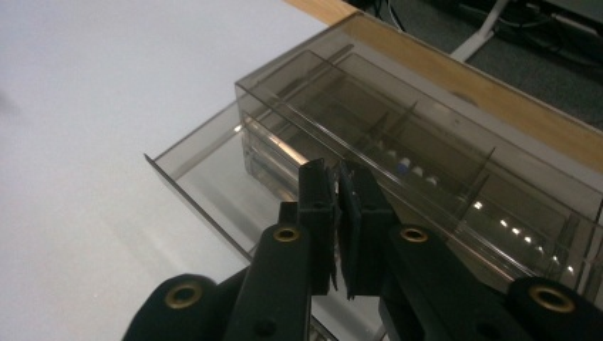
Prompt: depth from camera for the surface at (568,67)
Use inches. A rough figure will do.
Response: 53 in.

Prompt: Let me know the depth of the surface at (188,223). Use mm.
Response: 252 mm.

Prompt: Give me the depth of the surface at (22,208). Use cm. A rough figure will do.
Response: 25 cm.

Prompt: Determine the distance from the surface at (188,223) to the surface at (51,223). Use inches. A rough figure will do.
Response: 4 in.

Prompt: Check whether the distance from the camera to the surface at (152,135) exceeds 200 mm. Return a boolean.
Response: True

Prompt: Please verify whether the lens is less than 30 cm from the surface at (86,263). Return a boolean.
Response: True

